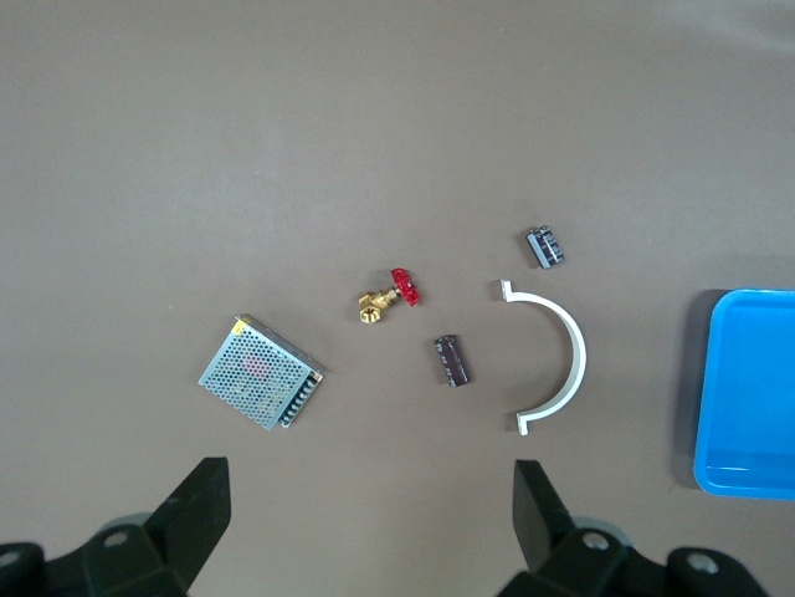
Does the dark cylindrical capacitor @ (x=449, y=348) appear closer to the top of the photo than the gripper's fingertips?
Yes.

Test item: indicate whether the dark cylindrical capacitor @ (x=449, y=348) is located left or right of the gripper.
Right, judging by the image.

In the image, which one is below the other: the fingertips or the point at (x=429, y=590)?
In the image, the point at (x=429, y=590) is below the fingertips.

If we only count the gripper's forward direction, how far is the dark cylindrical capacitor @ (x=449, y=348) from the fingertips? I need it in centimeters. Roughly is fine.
Around 44 centimeters to go.

